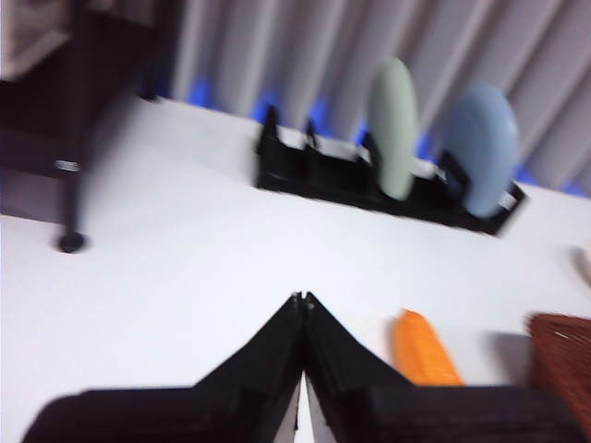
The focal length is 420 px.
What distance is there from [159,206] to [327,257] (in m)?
0.203

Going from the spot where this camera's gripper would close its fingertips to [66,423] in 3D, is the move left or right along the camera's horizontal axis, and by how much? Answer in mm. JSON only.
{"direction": "left", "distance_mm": 29}

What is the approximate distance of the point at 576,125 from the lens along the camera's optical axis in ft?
2.796

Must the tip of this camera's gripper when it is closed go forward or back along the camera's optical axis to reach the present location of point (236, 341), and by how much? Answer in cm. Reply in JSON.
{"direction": "forward", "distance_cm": 23.5}

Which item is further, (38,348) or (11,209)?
(11,209)

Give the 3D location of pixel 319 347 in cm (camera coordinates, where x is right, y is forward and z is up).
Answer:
(0.4, 9.4, -2.8)

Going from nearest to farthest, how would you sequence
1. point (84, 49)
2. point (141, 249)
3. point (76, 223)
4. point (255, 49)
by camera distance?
point (84, 49) → point (76, 223) → point (141, 249) → point (255, 49)

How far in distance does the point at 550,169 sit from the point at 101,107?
35.20 inches

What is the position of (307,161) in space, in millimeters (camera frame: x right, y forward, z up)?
(7, 617, 89)

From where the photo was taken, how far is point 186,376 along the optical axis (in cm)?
32.8

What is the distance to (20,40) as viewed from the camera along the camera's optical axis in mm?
337

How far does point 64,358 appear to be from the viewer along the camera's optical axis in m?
0.308

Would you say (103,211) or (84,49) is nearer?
(84,49)

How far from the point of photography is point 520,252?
0.658 m

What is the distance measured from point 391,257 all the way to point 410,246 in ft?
0.157

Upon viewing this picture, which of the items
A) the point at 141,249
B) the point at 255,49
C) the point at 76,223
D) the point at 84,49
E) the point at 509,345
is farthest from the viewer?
the point at 255,49

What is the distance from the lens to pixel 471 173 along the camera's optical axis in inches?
24.44

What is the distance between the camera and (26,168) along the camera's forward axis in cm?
33.0

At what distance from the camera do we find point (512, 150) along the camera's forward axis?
0.555 m

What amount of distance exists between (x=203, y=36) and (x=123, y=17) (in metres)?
0.119

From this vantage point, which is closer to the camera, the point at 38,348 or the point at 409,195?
the point at 38,348

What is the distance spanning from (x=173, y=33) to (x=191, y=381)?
0.546 m

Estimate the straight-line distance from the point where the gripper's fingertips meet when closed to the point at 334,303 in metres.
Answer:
0.318

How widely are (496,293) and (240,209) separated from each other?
34.9 centimetres

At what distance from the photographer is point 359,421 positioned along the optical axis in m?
0.060

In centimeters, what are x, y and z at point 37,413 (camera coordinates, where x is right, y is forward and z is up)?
(-17.4, 27.5, -12.6)

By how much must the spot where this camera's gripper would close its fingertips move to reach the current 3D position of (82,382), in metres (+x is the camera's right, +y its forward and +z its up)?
(-0.156, 0.167, -0.087)
